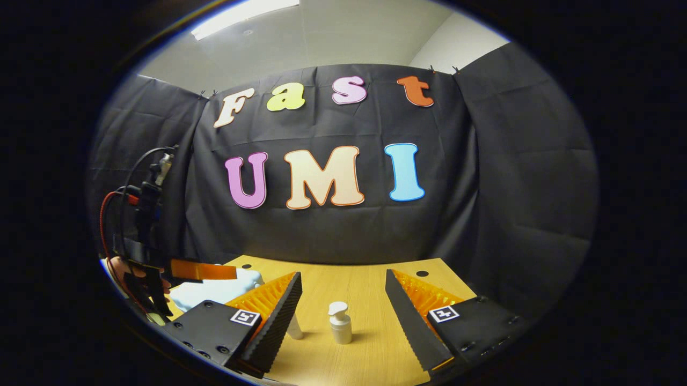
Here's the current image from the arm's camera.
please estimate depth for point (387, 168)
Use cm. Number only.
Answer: 77.9
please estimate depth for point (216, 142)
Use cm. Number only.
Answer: 79.6
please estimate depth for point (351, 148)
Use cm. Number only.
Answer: 79.5
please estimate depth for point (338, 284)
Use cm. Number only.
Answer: 62.1
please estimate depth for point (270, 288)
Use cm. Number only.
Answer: 10.6
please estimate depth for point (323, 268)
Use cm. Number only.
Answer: 76.1
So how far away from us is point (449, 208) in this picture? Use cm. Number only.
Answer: 75.0
